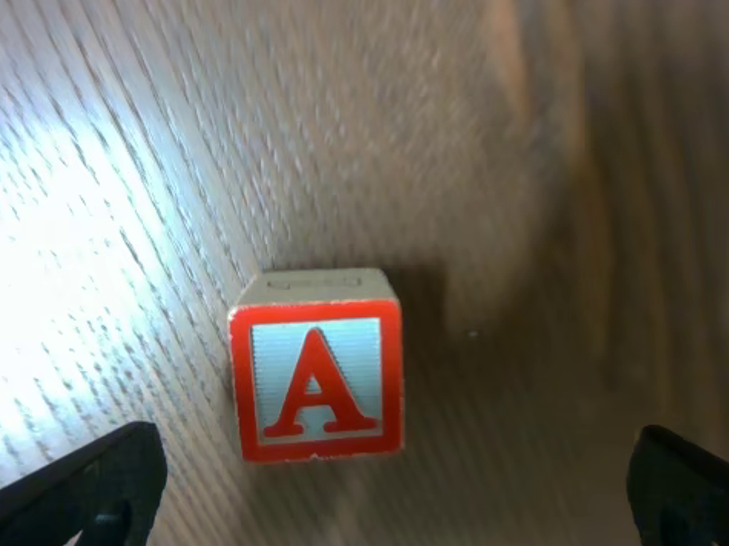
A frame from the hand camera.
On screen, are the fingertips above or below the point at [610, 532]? Above
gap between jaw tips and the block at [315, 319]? Around 3.0 cm
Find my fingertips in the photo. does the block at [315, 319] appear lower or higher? Higher
